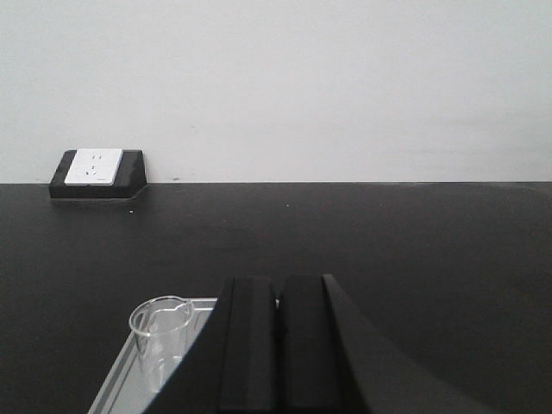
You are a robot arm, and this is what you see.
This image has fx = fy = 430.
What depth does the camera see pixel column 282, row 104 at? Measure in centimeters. about 80.1 cm
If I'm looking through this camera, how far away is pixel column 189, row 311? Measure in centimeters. about 36.6 cm
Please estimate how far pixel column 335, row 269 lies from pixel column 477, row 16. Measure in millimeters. about 531 mm
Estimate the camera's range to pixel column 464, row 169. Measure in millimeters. about 832 mm
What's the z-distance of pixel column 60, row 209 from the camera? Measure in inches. about 28.7 in
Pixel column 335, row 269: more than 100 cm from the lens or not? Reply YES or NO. NO
